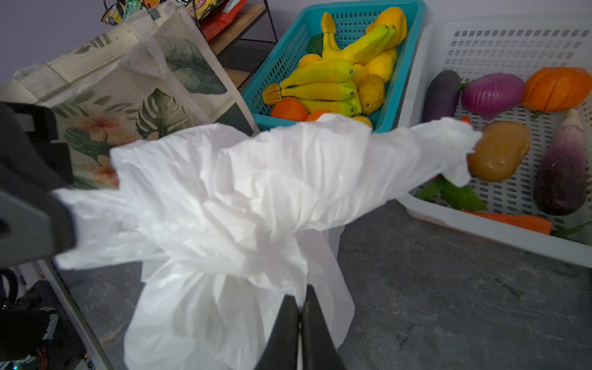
What distance separates the spot at [508, 145] from the camera?
Around 27.3 centimetres.

Range to the spot at [76, 102]?
Around 18.1 centimetres.

I'd like the distance from the camera to the spot at [298, 112].
Around 39.0 centimetres.

Work out whether the spot at [359, 80] or the spot at [391, 98] is the more distant one.
The spot at [359, 80].

Estimate the camera's range to the spot at [76, 118].
Around 18.8 centimetres.

Checking: how far is the spot at [298, 112] from the spot at [76, 118]?
Around 29.2 centimetres.

How much distance separates the camera from the spot at [313, 304]?
Around 7.4 centimetres.

